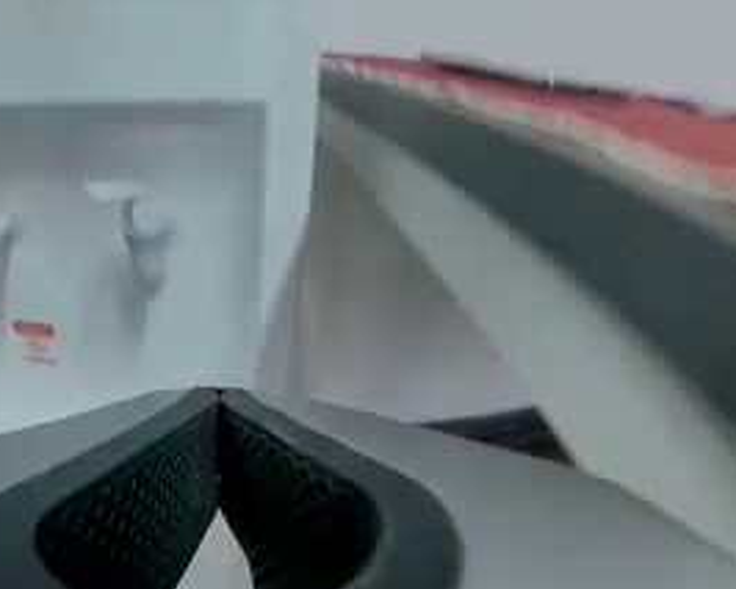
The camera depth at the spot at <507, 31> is twenty inches.
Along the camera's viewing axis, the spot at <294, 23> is seven inches out.
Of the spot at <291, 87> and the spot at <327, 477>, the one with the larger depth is the spot at <291, 87>.
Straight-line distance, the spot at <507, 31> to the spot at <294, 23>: nineteen inches.
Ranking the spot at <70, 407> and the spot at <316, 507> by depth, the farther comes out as the spot at <70, 407>.
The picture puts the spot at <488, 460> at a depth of three inches.
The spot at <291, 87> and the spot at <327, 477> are seven inches apart.
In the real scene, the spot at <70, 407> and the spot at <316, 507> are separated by thirteen inches, point to point.
